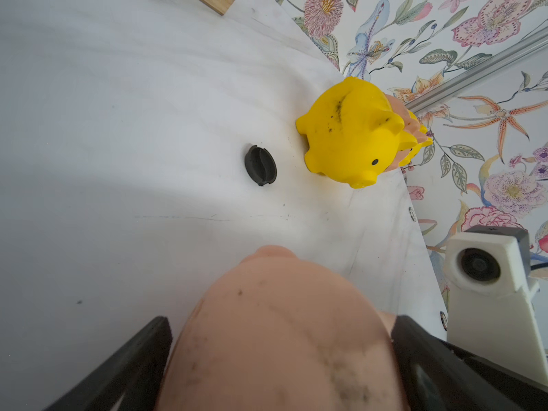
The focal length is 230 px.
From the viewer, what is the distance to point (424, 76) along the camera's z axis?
2.123 feet

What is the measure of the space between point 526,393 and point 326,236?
0.175 meters

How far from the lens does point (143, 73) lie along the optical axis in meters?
0.156

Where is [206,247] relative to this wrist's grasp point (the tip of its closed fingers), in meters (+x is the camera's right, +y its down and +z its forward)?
(-0.047, -0.023, 0.056)

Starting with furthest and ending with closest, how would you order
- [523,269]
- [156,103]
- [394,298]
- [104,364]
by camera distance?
[394,298]
[156,103]
[523,269]
[104,364]

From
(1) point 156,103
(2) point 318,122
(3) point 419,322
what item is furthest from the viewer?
(3) point 419,322

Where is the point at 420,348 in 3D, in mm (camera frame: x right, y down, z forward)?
(50, 45, 77)

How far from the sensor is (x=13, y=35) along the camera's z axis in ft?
0.368

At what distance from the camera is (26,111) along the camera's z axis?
4.24 inches

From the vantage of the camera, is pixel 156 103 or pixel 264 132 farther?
pixel 264 132

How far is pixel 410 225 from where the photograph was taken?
0.576 metres

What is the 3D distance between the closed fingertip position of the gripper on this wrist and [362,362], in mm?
33

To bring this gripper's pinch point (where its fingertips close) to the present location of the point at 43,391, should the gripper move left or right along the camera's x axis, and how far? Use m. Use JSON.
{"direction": "left", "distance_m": 0.088}

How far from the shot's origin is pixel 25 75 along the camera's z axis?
111mm

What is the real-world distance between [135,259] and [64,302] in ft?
0.099

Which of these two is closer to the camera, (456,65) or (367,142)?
(367,142)

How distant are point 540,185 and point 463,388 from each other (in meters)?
0.785

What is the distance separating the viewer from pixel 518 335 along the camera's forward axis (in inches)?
4.84

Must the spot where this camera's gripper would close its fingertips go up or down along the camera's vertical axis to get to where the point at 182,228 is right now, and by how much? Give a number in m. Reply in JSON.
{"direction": "up", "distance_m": 0.035}

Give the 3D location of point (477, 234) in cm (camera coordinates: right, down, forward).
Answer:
(12.4, 1.7, 13.5)

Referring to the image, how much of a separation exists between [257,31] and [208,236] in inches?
10.30

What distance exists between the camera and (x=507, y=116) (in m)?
0.595

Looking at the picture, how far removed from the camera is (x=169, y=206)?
142 mm

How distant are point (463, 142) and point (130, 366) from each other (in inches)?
34.15

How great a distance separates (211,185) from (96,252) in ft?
0.252

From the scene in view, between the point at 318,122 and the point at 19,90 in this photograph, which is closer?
the point at 19,90

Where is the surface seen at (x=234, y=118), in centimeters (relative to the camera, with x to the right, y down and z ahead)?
(-3.6, -7.4, 20.9)
